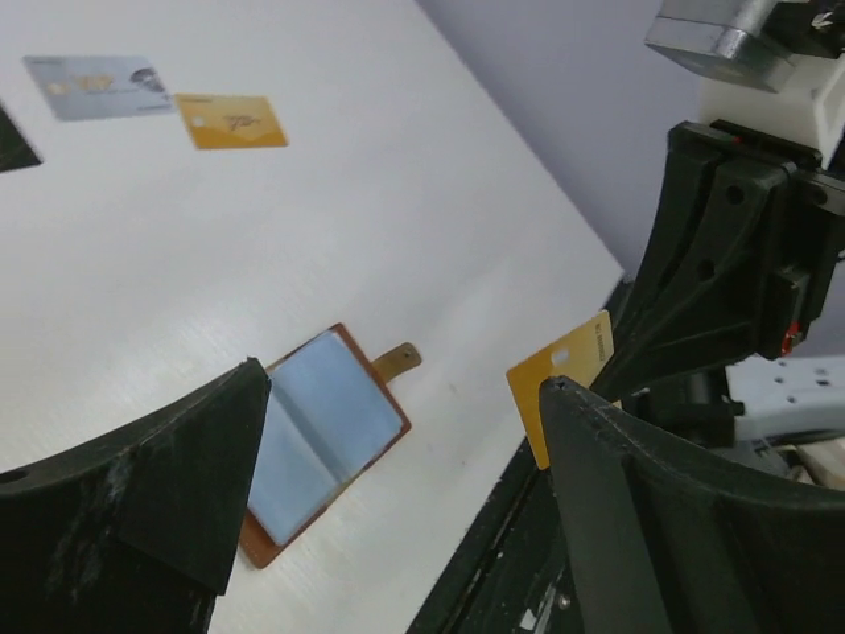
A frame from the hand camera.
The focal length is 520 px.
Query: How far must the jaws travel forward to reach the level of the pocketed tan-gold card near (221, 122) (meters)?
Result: Still 0.325 m.
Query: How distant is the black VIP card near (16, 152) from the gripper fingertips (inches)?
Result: The black VIP card near (16, 152) is 13.4 in away.
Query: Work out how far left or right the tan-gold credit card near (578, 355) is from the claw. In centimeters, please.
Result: Looks like 7.5 cm to the right.
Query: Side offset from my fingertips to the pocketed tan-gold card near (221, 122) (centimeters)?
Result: 16.5 cm to the left.
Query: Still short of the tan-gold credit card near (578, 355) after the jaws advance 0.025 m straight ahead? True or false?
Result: True.
